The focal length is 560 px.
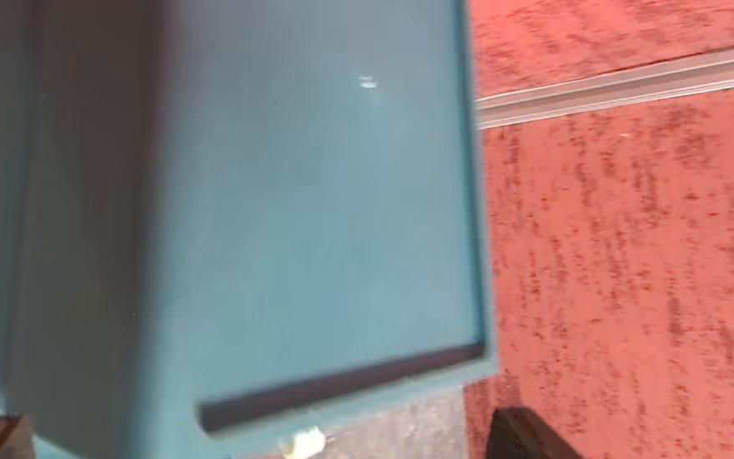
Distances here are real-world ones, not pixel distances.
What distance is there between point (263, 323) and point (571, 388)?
688 mm

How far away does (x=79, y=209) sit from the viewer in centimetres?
13.9

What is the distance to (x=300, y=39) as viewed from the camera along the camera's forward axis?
0.552ft

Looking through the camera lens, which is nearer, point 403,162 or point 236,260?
point 236,260

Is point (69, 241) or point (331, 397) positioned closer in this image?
point (69, 241)

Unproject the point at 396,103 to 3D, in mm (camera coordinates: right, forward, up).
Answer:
(10, 217, 46)

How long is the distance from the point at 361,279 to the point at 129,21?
4.16 inches

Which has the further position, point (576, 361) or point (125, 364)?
point (576, 361)

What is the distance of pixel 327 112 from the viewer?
0.179 metres

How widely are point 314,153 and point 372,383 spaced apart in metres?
0.072

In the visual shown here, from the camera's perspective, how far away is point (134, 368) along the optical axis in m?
0.122

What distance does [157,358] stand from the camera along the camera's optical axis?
0.403 ft

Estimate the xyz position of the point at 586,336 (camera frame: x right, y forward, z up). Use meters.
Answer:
(0.250, 0.757, -0.109)

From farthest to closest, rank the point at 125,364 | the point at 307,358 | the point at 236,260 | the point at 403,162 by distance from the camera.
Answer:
the point at 403,162, the point at 307,358, the point at 236,260, the point at 125,364

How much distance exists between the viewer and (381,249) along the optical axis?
20.3 centimetres

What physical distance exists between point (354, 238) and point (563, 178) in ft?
2.061

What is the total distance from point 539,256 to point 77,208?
27.79 inches

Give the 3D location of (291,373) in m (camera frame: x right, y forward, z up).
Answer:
(-0.022, 0.159, -0.035)

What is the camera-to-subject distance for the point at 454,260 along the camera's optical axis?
0.252 m

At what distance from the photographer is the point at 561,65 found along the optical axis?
658 millimetres

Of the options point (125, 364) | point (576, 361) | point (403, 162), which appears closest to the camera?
point (125, 364)

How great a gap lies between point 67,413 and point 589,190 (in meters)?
0.707

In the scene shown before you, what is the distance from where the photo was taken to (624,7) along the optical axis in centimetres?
50.0
